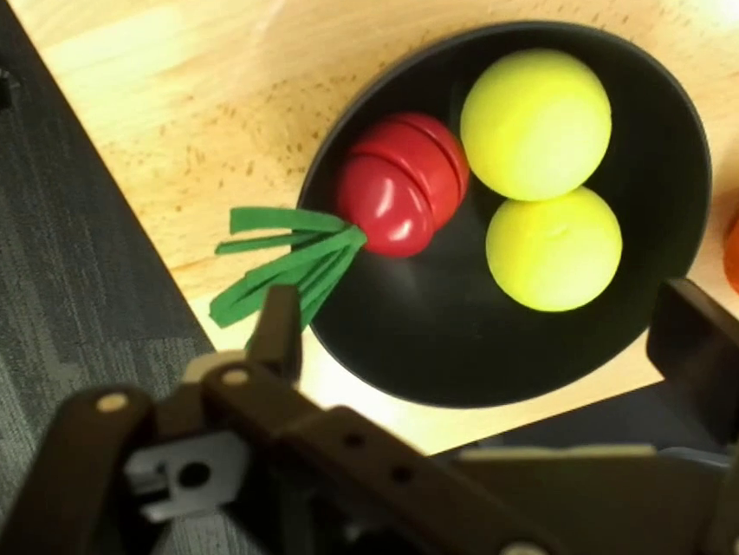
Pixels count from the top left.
point (398, 361) z distance from camera - 0.284 meters
camera-to-point (563, 340) distance - 0.289 meters
point (359, 135) camera range - 0.246 meters
